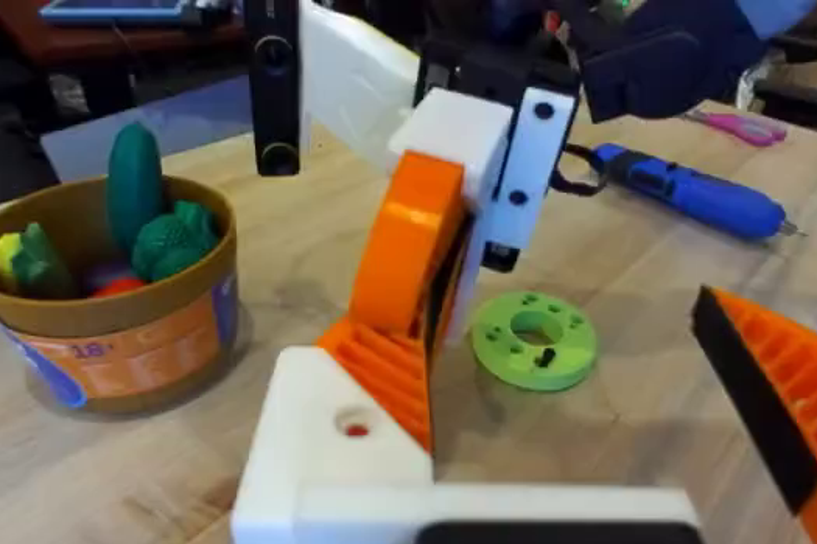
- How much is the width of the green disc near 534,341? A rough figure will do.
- 9 centimetres
